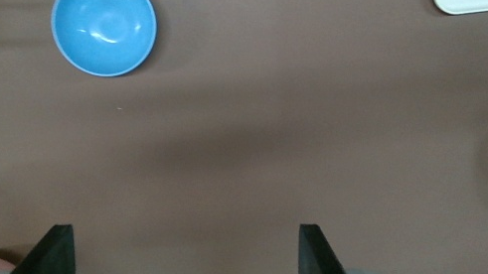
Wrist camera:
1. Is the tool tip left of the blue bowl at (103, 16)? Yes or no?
no
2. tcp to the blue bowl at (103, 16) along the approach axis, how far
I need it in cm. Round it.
38cm
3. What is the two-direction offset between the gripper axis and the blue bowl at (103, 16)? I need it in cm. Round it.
14cm to the left, 13cm up
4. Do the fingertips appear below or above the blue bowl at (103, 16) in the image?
below
